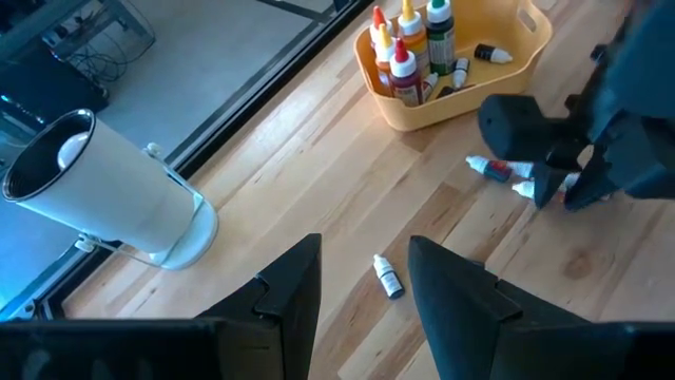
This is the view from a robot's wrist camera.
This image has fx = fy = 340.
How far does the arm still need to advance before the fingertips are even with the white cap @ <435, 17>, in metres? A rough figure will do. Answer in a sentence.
The white cap @ <435, 17> lies ahead of the gripper tips, along the gripper axis, by 0.35 metres.
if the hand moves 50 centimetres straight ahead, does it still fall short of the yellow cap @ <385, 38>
No
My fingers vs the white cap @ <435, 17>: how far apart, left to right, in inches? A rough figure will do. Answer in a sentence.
The side-to-side move that centers the gripper on the white cap @ <435, 17> is 4 inches right.
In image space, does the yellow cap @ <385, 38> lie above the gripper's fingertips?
Yes.
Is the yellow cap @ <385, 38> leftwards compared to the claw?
No
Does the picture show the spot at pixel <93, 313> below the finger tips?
Yes.
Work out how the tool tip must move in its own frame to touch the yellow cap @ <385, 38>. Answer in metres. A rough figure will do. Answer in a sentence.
The gripper should go 0.04 metres right, 0.09 metres up and 0.33 metres forward.
